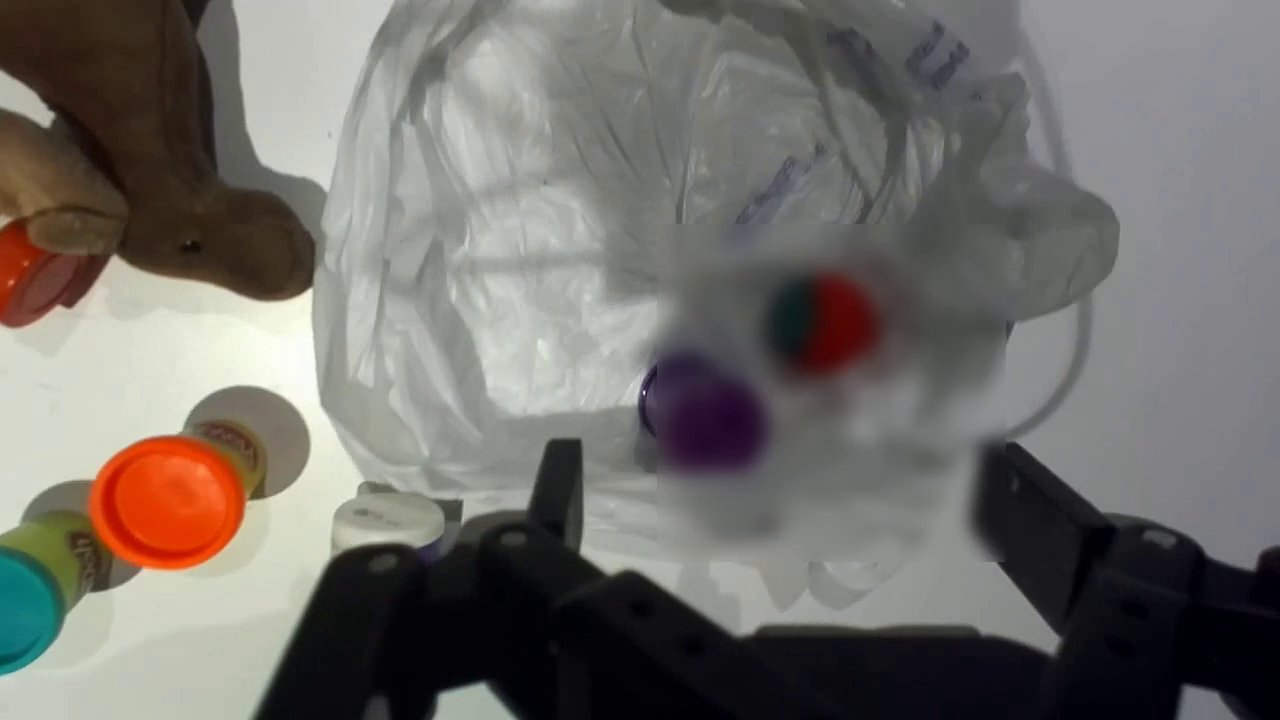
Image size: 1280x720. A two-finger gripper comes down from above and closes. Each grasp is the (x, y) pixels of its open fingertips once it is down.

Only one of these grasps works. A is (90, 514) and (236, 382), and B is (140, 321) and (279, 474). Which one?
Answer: A

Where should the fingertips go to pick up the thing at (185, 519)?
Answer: [[120, 417], [267, 535]]

